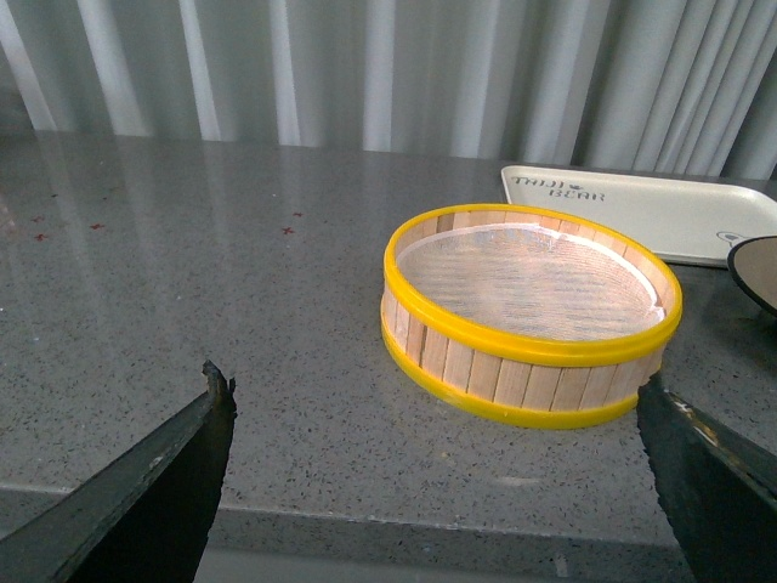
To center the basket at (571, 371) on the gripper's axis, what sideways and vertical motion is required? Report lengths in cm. 10.0cm right and 11.1cm down
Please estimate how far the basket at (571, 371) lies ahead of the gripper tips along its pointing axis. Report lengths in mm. 149mm
